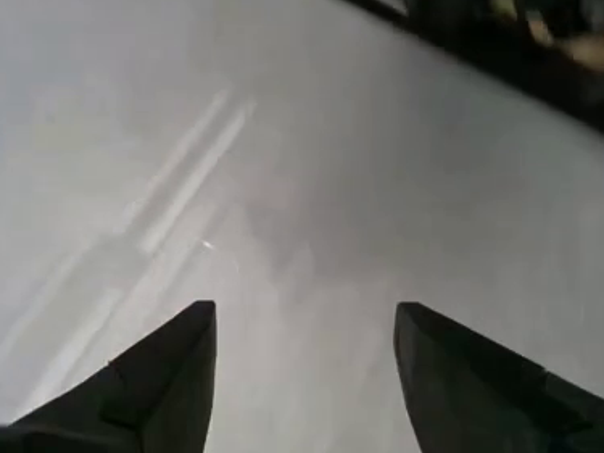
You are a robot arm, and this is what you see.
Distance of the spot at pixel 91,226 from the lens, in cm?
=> 31.2 centimeters
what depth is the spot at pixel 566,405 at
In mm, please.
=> 67 millimeters
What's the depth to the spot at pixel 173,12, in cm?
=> 45.3 centimeters
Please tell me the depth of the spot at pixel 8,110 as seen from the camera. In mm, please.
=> 339 millimeters
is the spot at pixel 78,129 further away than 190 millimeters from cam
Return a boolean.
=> true
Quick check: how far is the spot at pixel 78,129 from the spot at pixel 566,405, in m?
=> 0.351 meters
